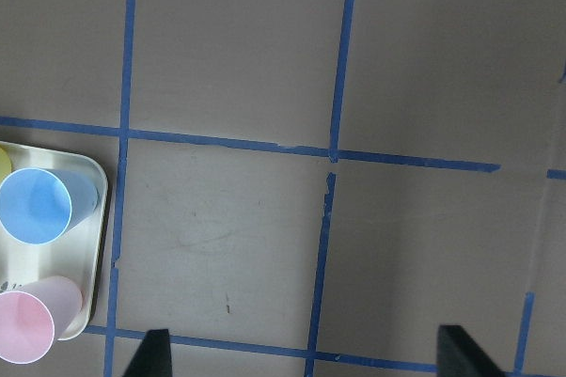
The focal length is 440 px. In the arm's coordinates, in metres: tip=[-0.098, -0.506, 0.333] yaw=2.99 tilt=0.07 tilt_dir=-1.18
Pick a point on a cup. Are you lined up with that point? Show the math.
Cup: at (23, 320)
Going straight down, the gripper lands at: (291, 213)
Error right in the picture: about -0.297 m
Error up in the picture: about -0.108 m
Picture right, in the arm's axes = (cos(yaw), sin(yaw)) = (cos(2.99), sin(2.99)) = (-0.989, 0.151)
Picture up, in the arm's axes = (-sin(yaw), cos(yaw)) = (-0.151, -0.989)
Move = error right * picture right + error up * picture up = -0.297 * (-0.989, 0.151) + (-0.108) * (-0.151, -0.989) = (0.310, 0.062) m
Goal = tip + move = (-0.098, -0.506) + (0.310, 0.062) = (0.212, -0.444) m
Distance to move = sqrt(0.310^2 + 0.062^2) = 0.316 m
Lined up (within 0.02 m)? 0.316 >= 0.02, so no
